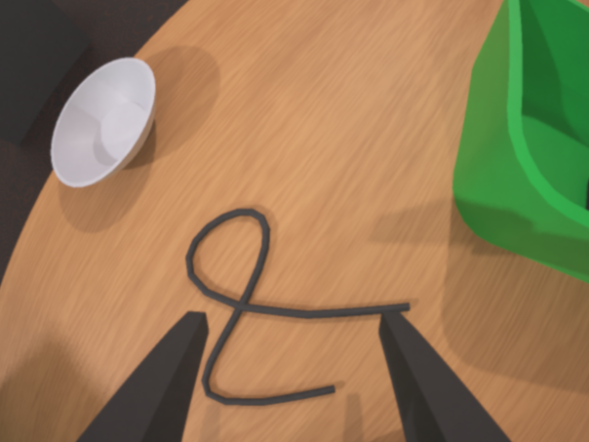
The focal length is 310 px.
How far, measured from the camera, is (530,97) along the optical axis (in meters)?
0.185

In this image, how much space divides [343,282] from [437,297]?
60mm

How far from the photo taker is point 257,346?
0.188 m

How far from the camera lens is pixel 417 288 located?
7.06 inches

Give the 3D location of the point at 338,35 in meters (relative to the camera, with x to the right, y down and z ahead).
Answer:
(0.036, -0.153, 0.225)

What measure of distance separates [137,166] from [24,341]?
0.228m

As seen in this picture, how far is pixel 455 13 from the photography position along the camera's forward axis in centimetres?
21.4

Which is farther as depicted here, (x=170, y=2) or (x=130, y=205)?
(x=170, y=2)

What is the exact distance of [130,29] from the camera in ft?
4.441

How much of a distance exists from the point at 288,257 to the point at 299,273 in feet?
0.042

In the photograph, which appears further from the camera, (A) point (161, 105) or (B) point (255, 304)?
(A) point (161, 105)

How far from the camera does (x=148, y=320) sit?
20.4cm

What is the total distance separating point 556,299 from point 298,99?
237 millimetres

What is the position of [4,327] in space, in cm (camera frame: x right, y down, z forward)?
(-33.1, 12.1, 23.2)

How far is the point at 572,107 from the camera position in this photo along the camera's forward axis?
0.580 feet

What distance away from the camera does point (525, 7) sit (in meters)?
0.139

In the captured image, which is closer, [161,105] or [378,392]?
[378,392]

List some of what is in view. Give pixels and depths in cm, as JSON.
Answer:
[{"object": "bowl", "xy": [104, 123], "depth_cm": 24.4}, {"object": "bin", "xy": [551, 132], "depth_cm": 17.7}]
